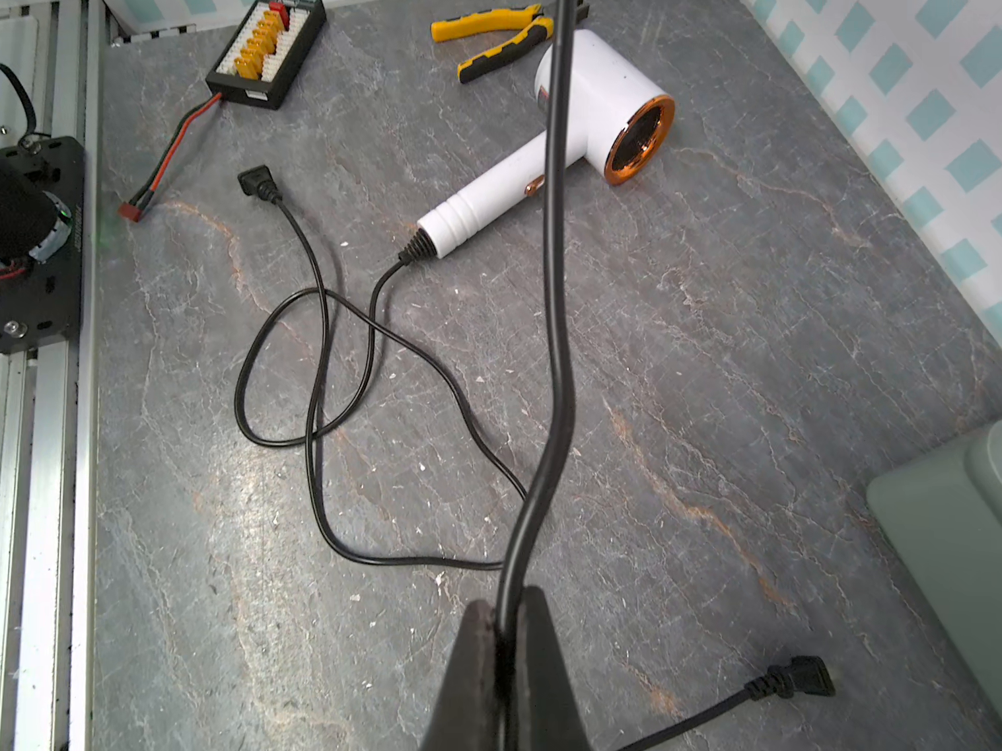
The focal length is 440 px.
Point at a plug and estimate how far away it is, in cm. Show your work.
Position in the image: (802, 678)
Edge pixels: (755, 679), (829, 675)
Size in pixels = √((829 − 755)² + (679 − 675)²) = 74 px
True size ≈ 4.4 cm
Distance = focal length × true size / size in pixels = 440 × 4.4 / 74 = 26.2 cm
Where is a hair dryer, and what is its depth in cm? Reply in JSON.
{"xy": [621, 108], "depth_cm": 35.6}
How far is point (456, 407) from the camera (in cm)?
33.7
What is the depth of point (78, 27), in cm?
46.7
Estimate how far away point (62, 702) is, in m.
0.27
